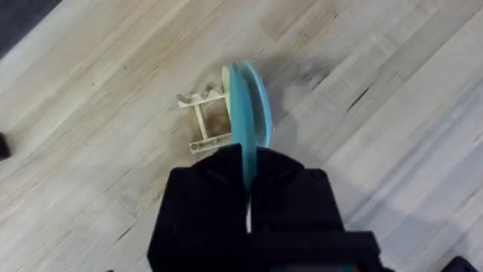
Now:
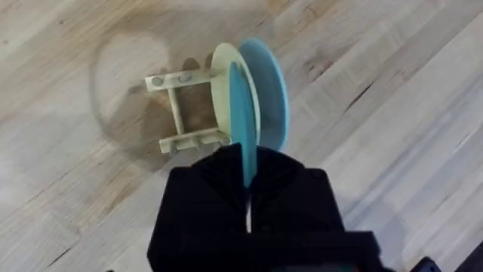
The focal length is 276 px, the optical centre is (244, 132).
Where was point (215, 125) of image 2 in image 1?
[229, 131]
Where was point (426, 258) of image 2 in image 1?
[459, 257]
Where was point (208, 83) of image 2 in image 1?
[223, 98]
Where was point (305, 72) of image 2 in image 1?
[304, 83]
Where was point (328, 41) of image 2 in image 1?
[322, 56]
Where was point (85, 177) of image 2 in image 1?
[140, 174]
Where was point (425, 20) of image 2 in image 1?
[416, 27]
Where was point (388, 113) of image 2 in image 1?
[390, 112]
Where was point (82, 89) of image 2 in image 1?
[137, 111]
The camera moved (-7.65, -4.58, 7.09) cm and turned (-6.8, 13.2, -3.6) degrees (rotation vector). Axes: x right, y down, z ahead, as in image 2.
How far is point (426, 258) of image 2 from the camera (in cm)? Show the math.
In image 1: (459, 257)
Lens distortion: small
Corrected for the turn = (459, 257) rotated by (6.8, -13.2, 3.6) degrees = (359, 216)
Shift in x = 359 − 426 = -67 px
Pixels from centre = 359 − 244 = 115 px
Depth = (focal length × move right − pixels from centre × move ahead) / shift = (276 × (-7.65) − 115 × 7.09) / (-67) = (-2111.4 − 815.35) / (-67) = -2926.75 / (-67) = 43.7 cm
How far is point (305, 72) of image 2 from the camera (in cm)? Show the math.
In image 1: (304, 83)
Lens distortion: small
Corrected for the turn = (304, 83) rotated by (6.8, -13.2, 3.6) degrees = (244, 52)
Shift in x = 244 − 305 = -61 px
Pixels from centre = 244 − 244 = 0 px
Depth = (focal length × move right − pixels from centre × move ahead) / shift = (276 × (-7.65) − 0 × 7.09) / (-61) = (-2111.4 − 0) / (-61) = -2111.4 / (-61) = 34.6 cm
